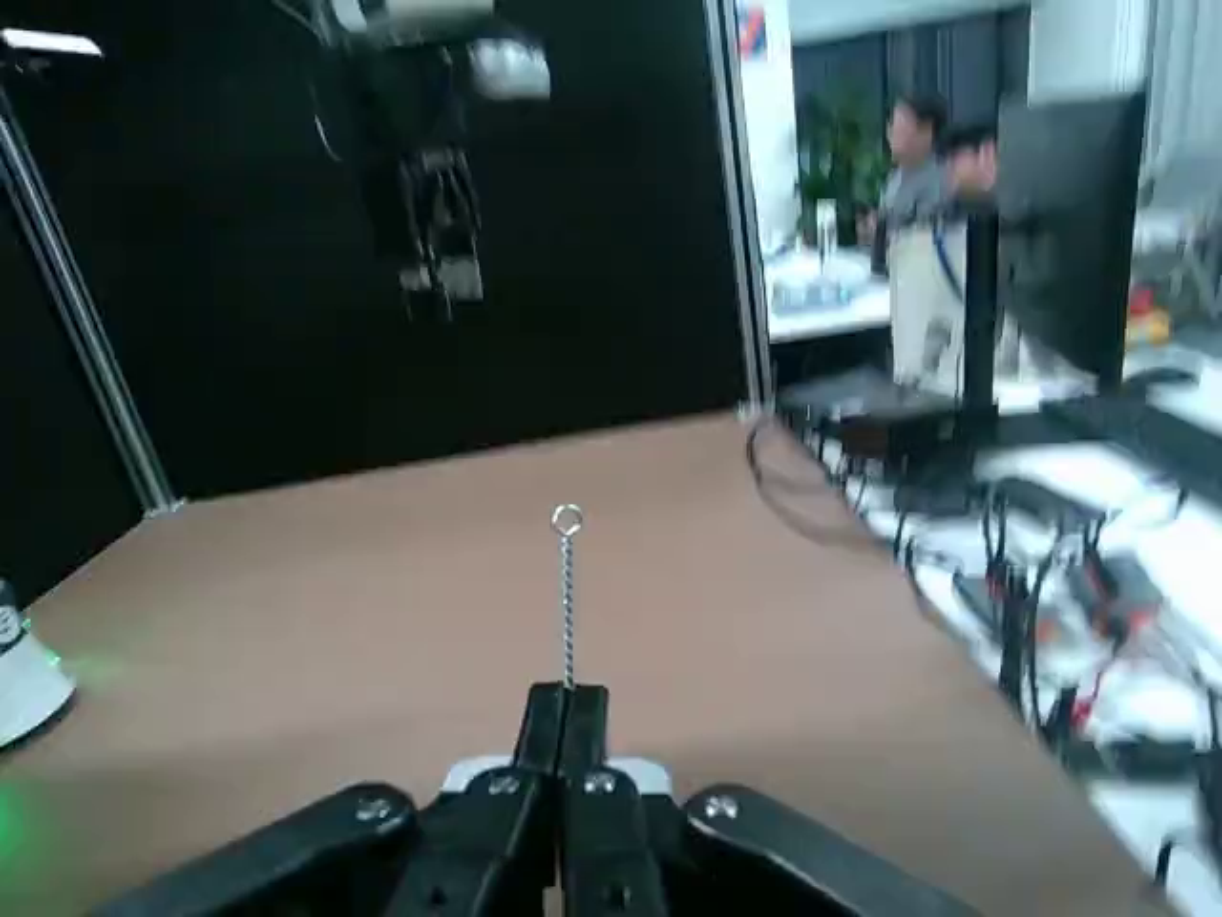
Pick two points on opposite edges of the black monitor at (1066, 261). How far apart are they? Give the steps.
True size ≈ 30.3 cm
Opposite edges: (1062, 358), (1073, 102)
Apparent size = √((1073 - 1062)² + (358 - 102)²) = 256 px
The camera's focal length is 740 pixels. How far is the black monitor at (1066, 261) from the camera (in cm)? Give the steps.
Distance from the camera = focal length · true size / apparent size = 740 · 30.3 / 256 = 87.6 cm
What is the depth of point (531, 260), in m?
1.260
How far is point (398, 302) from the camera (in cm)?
128.5
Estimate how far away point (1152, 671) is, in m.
0.600
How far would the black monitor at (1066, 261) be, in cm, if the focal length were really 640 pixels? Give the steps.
Distance from the camera = focal length · true size / apparent size = 640 · 30.3 / 256 = 75.8 cm
